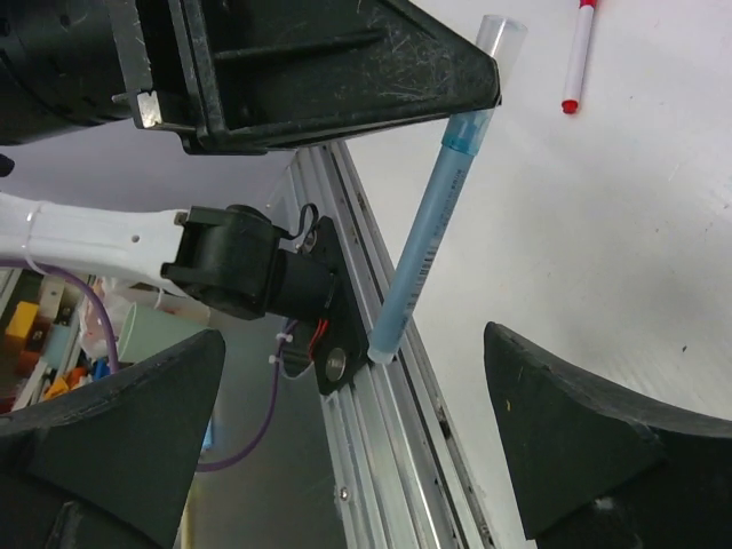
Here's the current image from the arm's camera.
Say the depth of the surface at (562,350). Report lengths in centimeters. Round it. Maybe 24 centimeters.
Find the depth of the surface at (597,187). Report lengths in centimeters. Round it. About 25 centimeters.
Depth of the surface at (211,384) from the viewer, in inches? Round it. Around 5 inches.
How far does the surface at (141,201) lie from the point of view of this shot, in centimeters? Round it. Around 66 centimeters.
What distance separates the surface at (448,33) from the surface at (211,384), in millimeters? Close to 122 millimeters.
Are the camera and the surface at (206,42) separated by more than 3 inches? Yes
